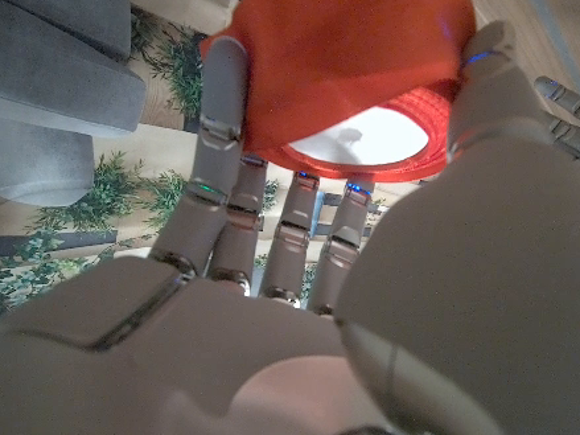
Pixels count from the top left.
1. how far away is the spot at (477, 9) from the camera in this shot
401 millimeters
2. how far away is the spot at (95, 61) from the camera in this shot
378 millimeters
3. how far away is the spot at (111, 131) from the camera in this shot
412 millimeters
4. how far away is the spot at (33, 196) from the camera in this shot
403 millimeters
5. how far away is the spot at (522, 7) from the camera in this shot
340 millimeters
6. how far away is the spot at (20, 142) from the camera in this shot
381 millimeters
